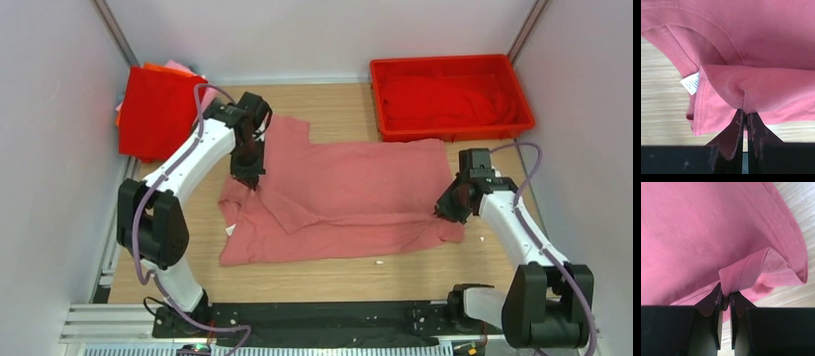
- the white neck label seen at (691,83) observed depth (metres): 0.281
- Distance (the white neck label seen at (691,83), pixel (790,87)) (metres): 0.141
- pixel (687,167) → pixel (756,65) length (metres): 0.230
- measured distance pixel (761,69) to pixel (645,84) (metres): 0.170
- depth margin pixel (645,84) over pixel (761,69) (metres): 0.078
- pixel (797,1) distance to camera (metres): 0.202
